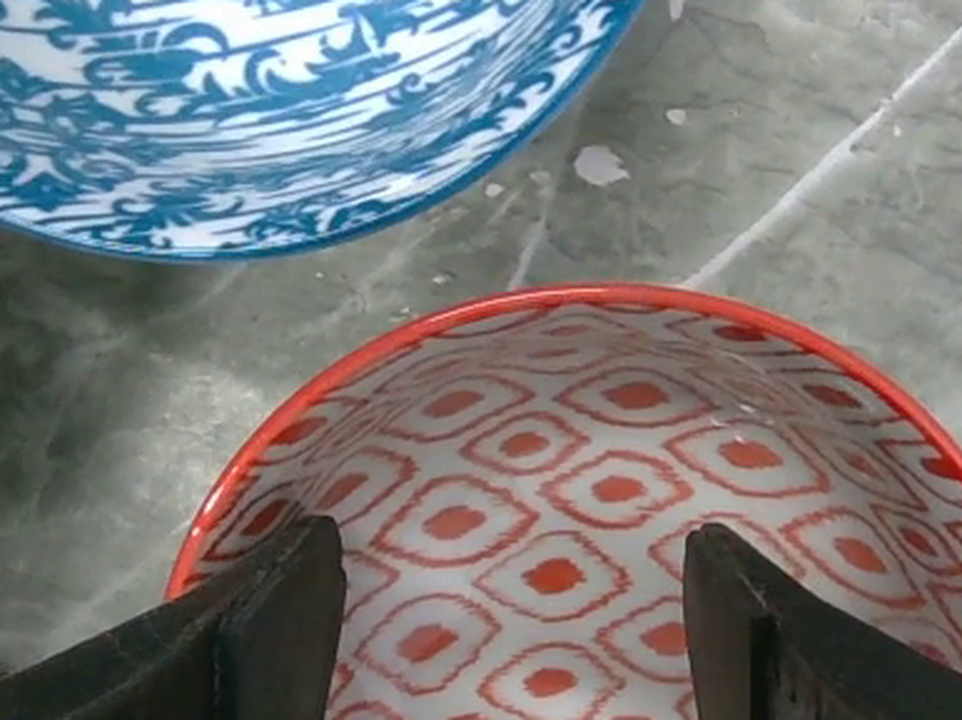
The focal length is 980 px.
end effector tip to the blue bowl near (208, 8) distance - 9cm
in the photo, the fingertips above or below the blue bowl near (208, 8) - below
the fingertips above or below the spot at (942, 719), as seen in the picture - above
